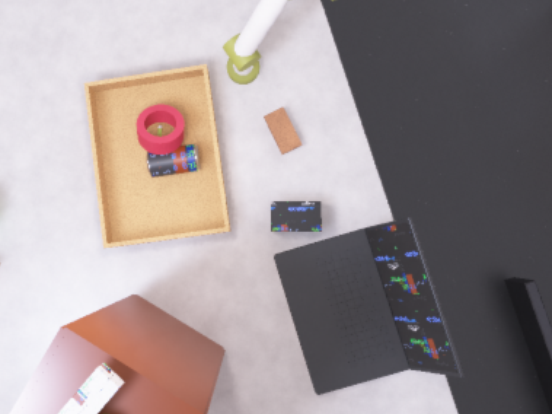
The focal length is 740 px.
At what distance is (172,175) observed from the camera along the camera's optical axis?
70.63 inches

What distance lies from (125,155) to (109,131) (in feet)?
0.235

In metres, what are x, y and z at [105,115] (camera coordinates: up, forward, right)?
(0.226, 1.796, -0.423)

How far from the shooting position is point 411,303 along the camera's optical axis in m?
1.688

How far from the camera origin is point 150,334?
143.1 cm

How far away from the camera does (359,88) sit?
2.775 metres

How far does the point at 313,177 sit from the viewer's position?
5.924 feet

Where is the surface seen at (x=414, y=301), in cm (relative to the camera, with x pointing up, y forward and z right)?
(-20.2, 167.3, 29.7)

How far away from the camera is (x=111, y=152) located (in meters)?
1.792

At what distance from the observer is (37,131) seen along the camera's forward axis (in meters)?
1.793

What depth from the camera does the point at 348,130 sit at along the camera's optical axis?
1813 millimetres

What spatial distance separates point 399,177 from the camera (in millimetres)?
2765

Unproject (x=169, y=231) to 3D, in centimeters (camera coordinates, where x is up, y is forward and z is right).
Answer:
(-5.8, 178.8, -25.8)

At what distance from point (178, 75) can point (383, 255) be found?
2.107ft
